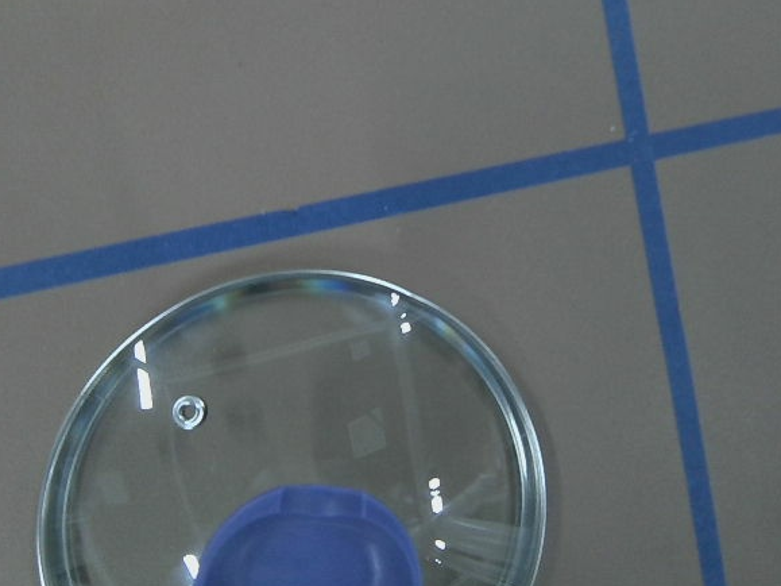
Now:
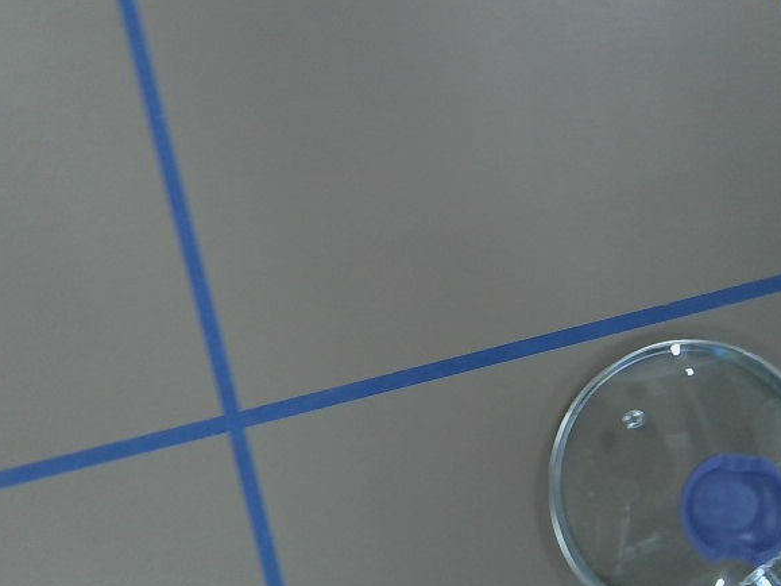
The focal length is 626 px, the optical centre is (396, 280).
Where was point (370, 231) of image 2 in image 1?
out of view
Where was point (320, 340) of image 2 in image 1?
out of view
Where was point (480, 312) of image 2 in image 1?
out of view
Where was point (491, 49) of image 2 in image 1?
out of view
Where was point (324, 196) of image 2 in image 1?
out of view
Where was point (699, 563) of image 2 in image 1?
out of view
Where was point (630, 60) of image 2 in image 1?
out of view
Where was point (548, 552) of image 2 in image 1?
out of view
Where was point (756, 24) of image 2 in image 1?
out of view
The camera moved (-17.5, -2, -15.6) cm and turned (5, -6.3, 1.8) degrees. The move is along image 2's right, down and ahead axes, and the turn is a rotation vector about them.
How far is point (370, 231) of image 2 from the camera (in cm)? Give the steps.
In image 1: out of view, so can't triangulate
Depth by eye ≈ 37.4 cm
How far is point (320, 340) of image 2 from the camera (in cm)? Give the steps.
In image 1: out of view, so can't triangulate
Depth by eye ≈ 37.0 cm
